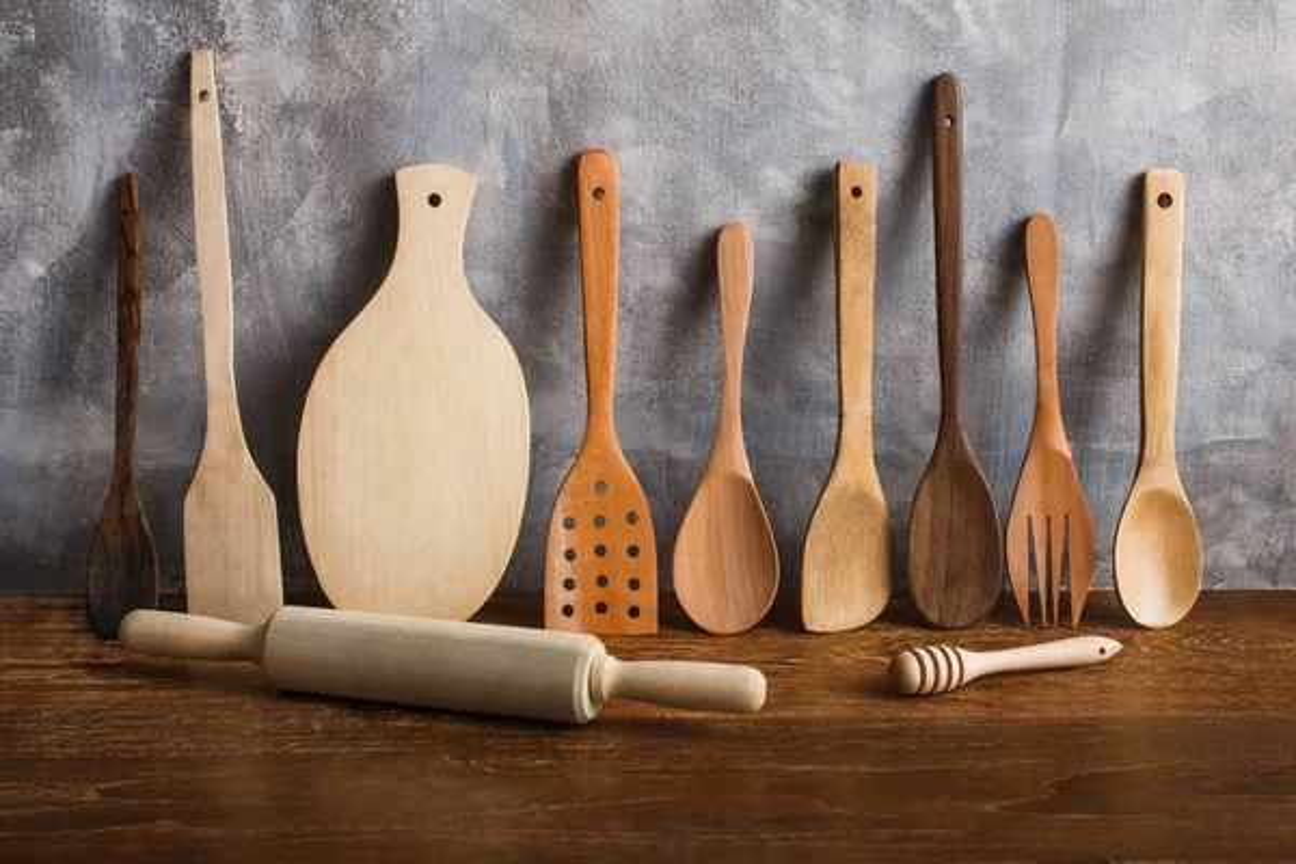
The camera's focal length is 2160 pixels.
Query: Measure the wooden spatula at (227, 459) for me, longest side. Measure in m. A rough figure will do. Just the number.
Result: 0.4
Query: Would you say the wooden rolling pin at (441, 664) is wider than 0.1 m? (yes/no)
Result: no
Query: how far away is the wooden spatula at (227, 459) from the camera in this shot
Measure in m. A rough figure will do. Just the number.
Result: 1.4
Query: Give an estimate of the overall length of the wooden fork. Measure in m. A rough figure will do. Just the number.
Result: 0.3
Query: Which item takes up more length in the real world, the deep bowl wooden spoon at (953, 463) or the wooden honey dipper?
Result: deep bowl wooden spoon
